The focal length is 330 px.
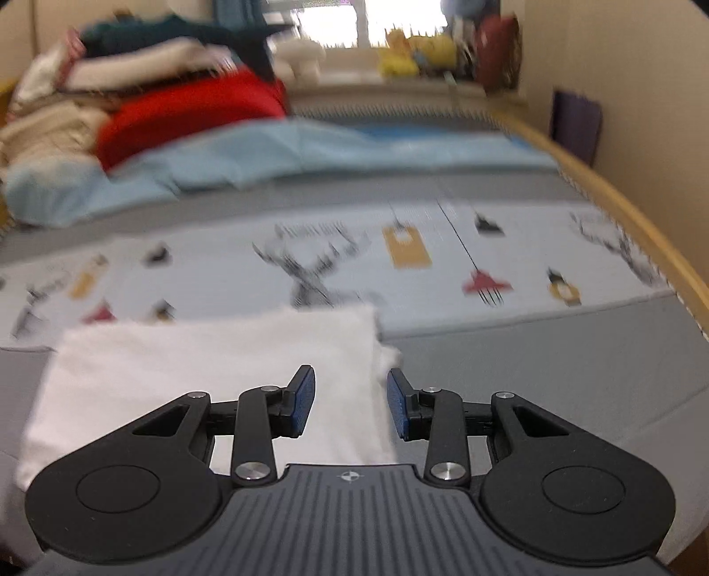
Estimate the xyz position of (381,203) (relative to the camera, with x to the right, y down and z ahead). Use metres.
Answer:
(0.060, -0.181, 0.627)

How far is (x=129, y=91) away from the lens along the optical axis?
693 mm

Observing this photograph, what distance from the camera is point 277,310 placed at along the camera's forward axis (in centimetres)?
42.8

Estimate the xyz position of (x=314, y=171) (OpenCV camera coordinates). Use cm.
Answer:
(-8.1, -28.4, 71.8)

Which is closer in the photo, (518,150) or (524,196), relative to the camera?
(524,196)

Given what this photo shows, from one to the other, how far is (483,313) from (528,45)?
4.233 feet

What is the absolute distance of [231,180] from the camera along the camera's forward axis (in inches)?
28.39

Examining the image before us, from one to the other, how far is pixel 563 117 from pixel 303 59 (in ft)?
3.415

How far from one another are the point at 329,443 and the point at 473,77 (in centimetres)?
150.2

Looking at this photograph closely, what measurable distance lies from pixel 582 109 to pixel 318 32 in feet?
5.316

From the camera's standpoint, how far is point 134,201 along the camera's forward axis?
727 mm

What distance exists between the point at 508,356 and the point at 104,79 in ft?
4.055

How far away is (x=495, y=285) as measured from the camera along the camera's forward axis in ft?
1.462

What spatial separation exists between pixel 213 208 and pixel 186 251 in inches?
6.04

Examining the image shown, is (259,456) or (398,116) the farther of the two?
(398,116)

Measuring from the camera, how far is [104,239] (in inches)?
24.14

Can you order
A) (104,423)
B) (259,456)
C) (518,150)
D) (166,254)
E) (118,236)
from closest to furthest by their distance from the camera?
(259,456) < (104,423) < (166,254) < (118,236) < (518,150)

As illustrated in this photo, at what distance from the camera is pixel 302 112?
3.879 ft

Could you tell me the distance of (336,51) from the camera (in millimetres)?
1592

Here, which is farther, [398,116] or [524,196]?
[398,116]

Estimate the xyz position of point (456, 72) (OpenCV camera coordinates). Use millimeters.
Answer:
(458, -968, 1147)

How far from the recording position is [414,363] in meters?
0.360

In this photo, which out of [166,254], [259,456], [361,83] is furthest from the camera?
[361,83]
